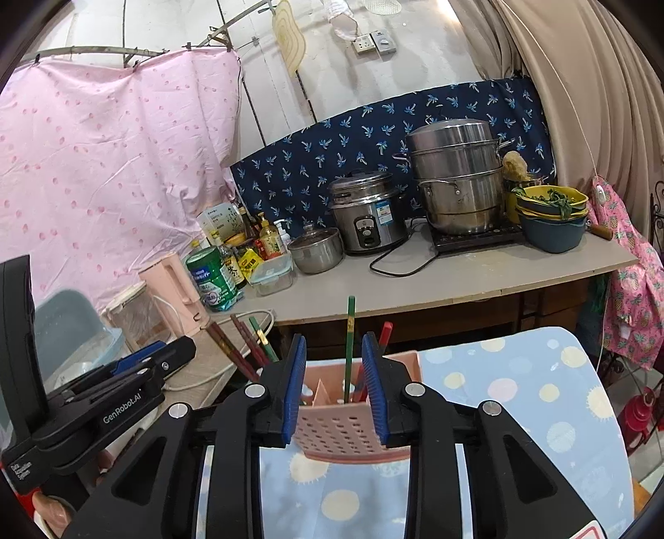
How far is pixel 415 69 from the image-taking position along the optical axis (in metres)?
0.80

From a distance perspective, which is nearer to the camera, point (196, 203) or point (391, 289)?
point (391, 289)

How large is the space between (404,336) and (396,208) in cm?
41.2

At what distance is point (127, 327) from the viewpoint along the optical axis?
547 millimetres

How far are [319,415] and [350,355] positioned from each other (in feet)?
0.25

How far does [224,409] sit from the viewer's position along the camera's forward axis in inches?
2.66

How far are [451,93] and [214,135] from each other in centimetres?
102.9

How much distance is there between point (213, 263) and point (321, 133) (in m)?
0.67

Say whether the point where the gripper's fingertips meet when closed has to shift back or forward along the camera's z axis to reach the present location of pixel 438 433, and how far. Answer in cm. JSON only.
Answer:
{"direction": "back", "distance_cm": 7.2}

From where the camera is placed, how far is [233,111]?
1.00 metres

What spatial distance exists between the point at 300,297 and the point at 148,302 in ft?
1.52

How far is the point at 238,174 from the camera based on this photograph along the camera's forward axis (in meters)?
1.13

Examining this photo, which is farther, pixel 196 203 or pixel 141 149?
pixel 196 203

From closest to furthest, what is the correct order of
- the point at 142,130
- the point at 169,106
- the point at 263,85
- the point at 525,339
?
the point at 525,339 < the point at 142,130 < the point at 169,106 < the point at 263,85

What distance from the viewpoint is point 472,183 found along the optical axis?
1.873ft

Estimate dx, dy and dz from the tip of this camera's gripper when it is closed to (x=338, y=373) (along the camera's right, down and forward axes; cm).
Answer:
(0.5, 7.8, 16.9)

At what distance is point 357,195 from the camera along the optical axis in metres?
0.78

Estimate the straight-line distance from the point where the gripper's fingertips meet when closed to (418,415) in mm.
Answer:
67

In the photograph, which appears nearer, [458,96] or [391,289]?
[391,289]

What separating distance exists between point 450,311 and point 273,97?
1200 millimetres

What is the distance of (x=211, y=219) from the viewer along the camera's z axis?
101.5 cm

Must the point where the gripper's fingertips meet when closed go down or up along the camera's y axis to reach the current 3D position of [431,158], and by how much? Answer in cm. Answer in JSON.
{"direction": "up", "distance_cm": 35.9}

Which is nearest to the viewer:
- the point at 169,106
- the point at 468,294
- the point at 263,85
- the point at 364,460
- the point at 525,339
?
the point at 364,460

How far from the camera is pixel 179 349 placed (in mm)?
151

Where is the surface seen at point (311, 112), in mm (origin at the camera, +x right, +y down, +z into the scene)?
(-103, -766, 1006)

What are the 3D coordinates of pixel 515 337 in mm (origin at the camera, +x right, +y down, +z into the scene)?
(332, 108, 377)

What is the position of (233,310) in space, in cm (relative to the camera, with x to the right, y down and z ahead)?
(-33.2, 10.6, 80.2)
